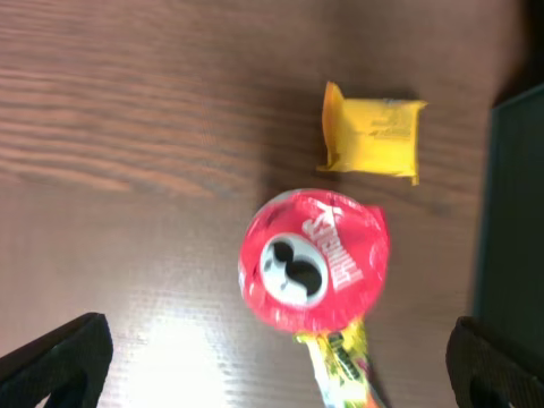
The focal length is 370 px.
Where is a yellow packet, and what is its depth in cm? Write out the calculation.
Pixel: (368, 125)
Endpoints: (323, 126), (416, 140)
Size in pixels = √((416 - 323)² + (140 - 126)²) = 94 px
Real size ≈ 6.6 cm
Depth = focal length · real size / size in pixels = 370 · 6.6 / 94 = 26.0 cm
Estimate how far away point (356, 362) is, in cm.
23.0
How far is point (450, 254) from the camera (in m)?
0.280
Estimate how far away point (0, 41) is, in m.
0.265
